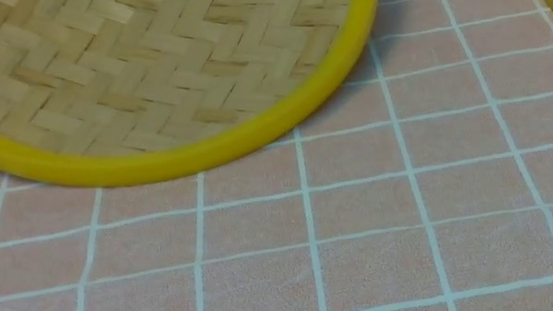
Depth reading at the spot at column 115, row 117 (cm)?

41.1 cm

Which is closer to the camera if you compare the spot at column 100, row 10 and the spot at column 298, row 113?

The spot at column 298, row 113

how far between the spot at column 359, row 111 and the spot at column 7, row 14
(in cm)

19.3 cm

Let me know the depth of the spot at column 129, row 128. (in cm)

40.5 cm

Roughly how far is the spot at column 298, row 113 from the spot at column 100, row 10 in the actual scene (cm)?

13.4 cm

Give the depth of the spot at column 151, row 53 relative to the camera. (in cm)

44.0 cm

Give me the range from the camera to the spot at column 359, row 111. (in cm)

40.8 cm

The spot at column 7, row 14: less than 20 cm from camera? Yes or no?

No

